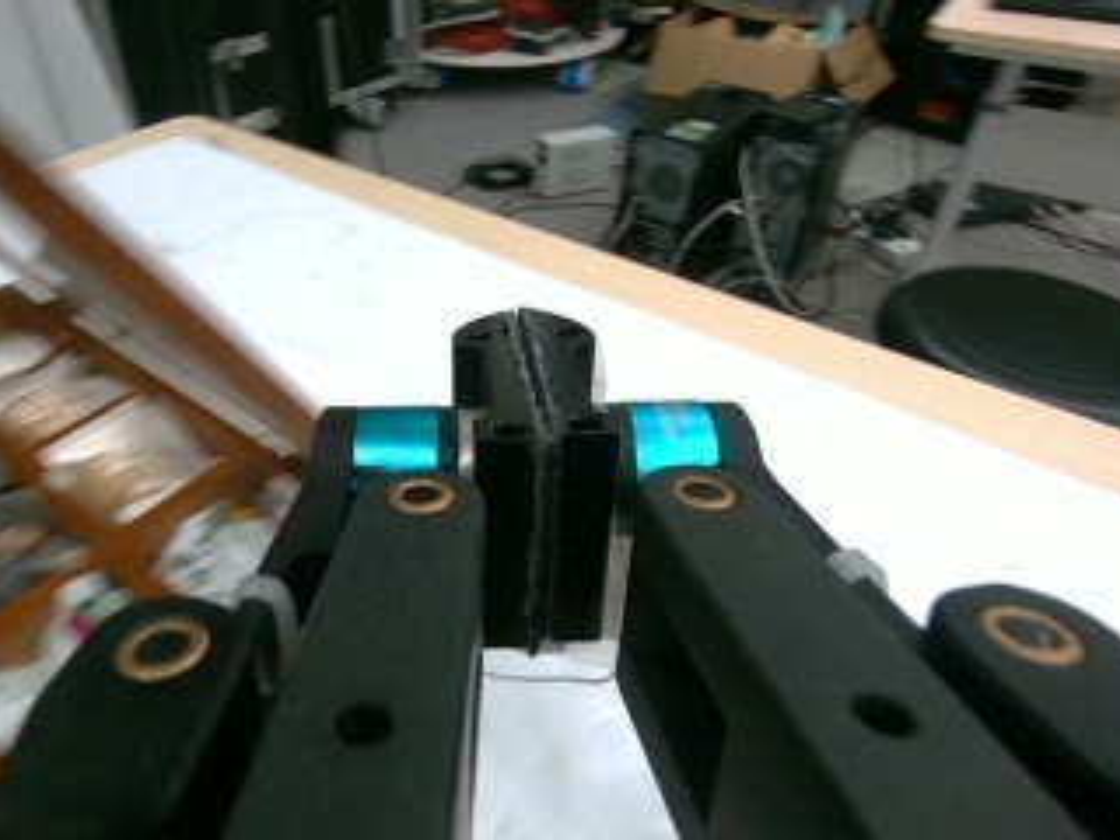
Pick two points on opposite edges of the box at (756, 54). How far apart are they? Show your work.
Real size ≈ 72.4 cm
Edges: (653, 53), (884, 57)
Size in the image = √((884 - 653)² + (57 - 53)²) = 231 px
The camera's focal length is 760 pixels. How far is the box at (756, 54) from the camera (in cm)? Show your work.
Depth = focal length × real size / size in the image = 760 × 72.4 / 231 = 238.2 cm
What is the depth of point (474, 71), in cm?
288.8
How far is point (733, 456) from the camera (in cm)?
9.2
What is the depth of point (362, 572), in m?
0.07
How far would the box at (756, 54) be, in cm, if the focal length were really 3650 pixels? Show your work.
Depth = focal length × real size / size in the image = 3650 × 72.4 / 231 = 1144.0 cm
